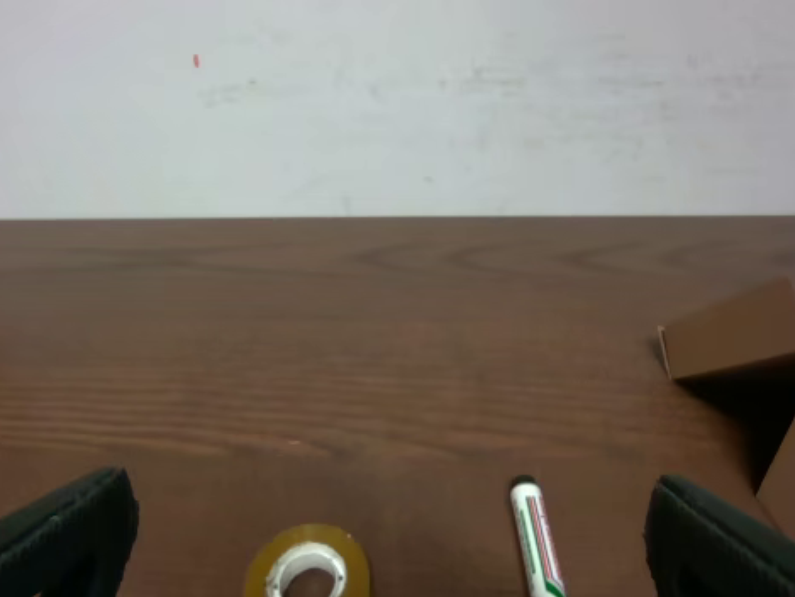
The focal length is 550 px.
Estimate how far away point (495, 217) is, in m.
0.604
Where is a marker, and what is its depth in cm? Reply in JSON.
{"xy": [526, 497], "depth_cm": 27.5}
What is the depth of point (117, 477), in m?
0.092
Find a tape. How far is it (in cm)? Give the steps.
Position in the image: (311, 545)
Endpoints: (250, 567), (366, 567)
Apparent size = 366 − 250 = 116 px
Physical size ≈ 5.2 cm
Distance = focal length × physical size ÷ apparent size = 550 × 5.2 ÷ 116 = 24.7 cm
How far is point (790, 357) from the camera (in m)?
0.264
